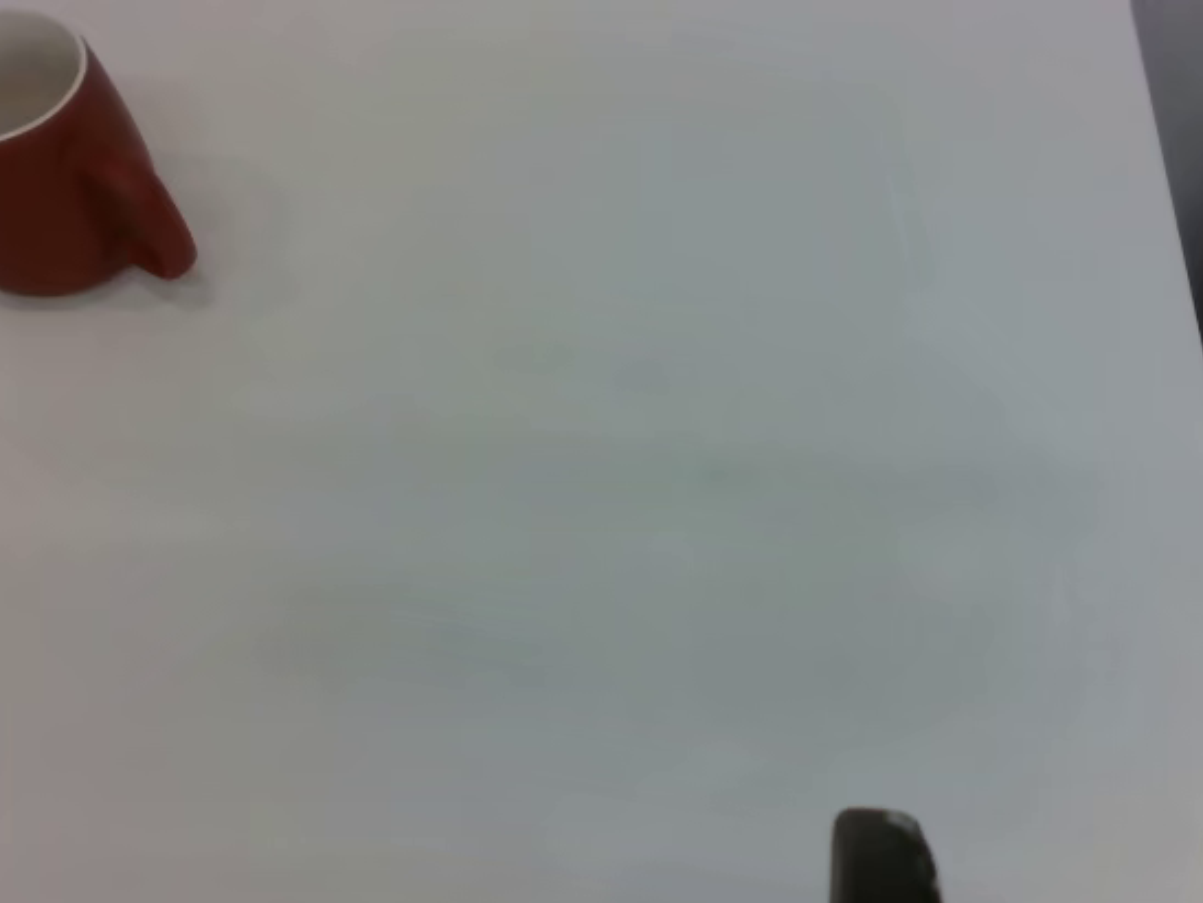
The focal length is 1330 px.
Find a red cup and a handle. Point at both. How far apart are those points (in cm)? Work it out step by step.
Red cup: pixel (69, 198), depth ≈ 52.8 cm
Handle: pixel (161, 242), depth ≈ 55.1 cm
Offset in the image plane ≈ 3.0 cm
Depth offset = 55.1 - 52.8 = 2.3 cm
Total distance = sqrt(offset in the image plane^2 + depth offset^2) = sqrt(3.0^2 + 2.3^2) = 3.8 cm
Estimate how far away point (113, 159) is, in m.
0.53
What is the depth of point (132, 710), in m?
0.48
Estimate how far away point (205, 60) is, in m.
0.65
